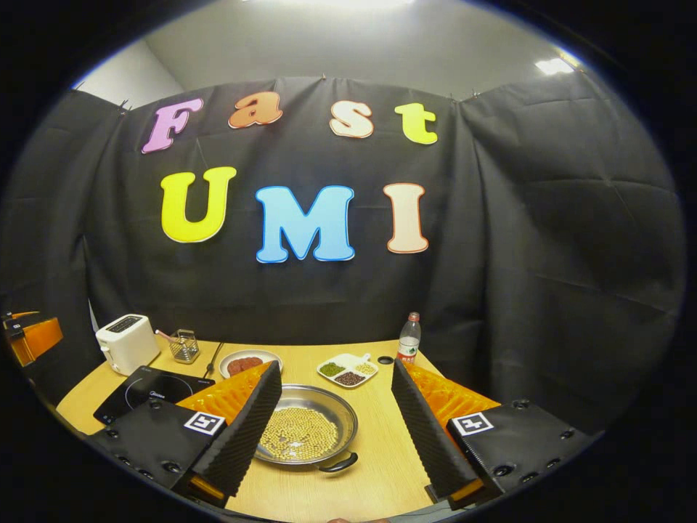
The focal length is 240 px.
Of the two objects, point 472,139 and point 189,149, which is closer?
point 189,149

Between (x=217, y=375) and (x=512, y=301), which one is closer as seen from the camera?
(x=217, y=375)

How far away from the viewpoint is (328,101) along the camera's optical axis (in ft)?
2.535

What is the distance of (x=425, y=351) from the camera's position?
3.006ft

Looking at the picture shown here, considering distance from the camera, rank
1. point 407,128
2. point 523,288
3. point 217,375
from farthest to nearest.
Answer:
point 407,128
point 523,288
point 217,375

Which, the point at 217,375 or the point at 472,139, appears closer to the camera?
the point at 217,375

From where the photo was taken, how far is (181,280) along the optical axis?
2.412 feet

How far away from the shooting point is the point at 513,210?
2.350 ft

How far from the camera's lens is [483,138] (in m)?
0.797

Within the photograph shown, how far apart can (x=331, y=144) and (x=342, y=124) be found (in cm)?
12.7

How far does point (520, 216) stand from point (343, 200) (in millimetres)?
682

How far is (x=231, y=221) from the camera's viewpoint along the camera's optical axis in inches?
29.55

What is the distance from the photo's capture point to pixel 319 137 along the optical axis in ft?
2.562

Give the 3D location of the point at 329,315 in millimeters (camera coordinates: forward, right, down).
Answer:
(851, -71, 231)

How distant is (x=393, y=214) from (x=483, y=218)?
0.405m

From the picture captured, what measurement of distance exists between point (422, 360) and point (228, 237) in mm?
839

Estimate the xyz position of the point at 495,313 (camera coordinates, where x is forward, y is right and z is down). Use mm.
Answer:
(756, 574, 223)

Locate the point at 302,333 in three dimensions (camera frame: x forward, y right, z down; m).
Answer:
(0.837, -0.174, 0.309)

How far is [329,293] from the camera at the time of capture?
84.5 cm

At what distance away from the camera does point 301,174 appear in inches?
30.74

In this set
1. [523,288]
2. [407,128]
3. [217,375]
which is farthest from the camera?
[407,128]

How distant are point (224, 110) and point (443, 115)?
1019 mm

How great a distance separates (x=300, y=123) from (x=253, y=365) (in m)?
1.003
